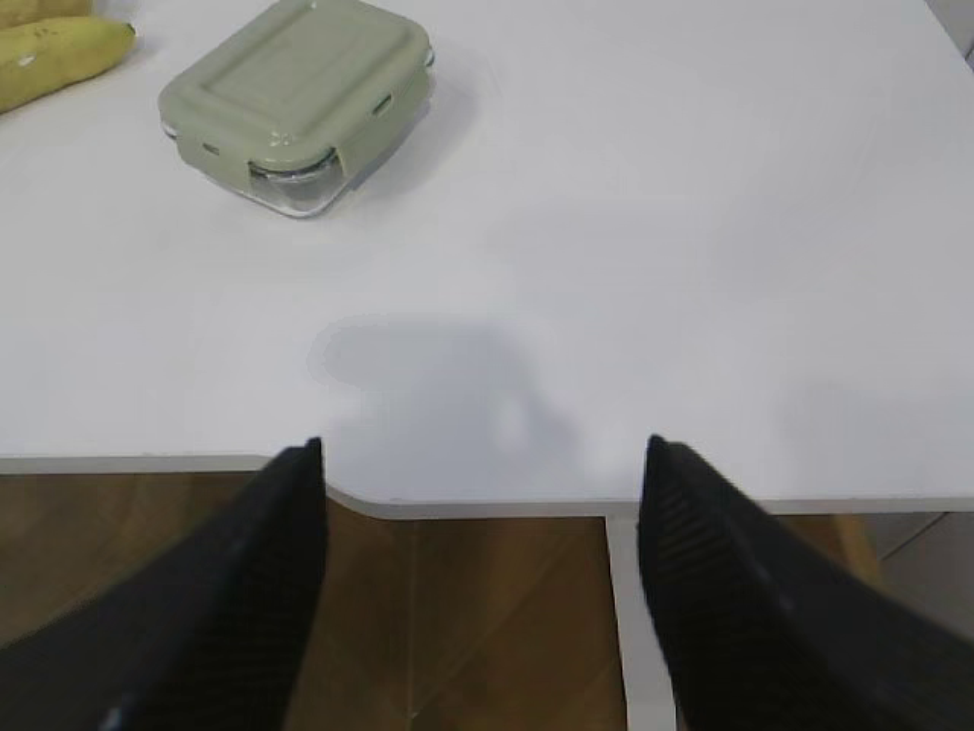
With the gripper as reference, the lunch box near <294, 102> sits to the left.
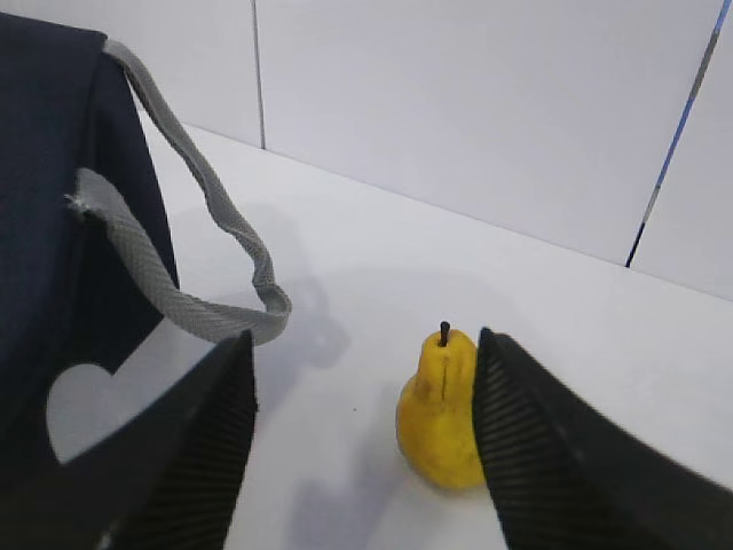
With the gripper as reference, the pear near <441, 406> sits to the right.
